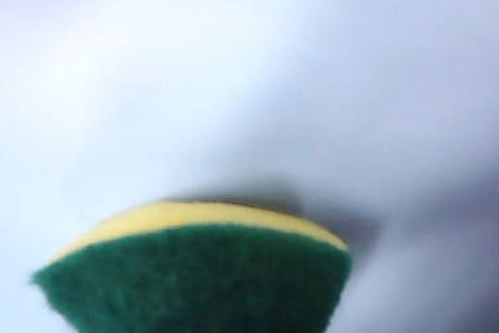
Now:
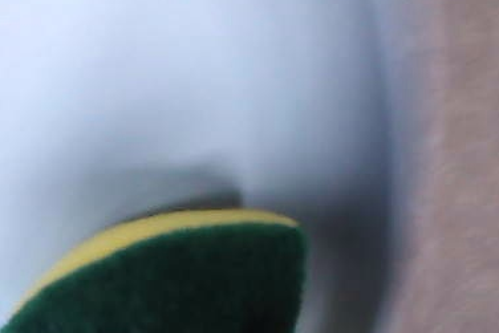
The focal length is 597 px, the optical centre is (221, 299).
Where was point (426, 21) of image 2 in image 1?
out of view
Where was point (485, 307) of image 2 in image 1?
out of view
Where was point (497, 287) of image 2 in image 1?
out of view
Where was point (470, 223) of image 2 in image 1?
out of view
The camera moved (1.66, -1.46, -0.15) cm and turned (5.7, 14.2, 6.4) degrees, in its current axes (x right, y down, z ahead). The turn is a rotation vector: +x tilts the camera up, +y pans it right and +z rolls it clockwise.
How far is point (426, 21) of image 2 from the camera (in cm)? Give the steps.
Match in image 1: out of view, so can't triangulate
Depth ≈ 28.6 cm
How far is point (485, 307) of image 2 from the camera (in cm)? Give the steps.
Match in image 1: out of view, so can't triangulate
Depth ≈ 28.3 cm
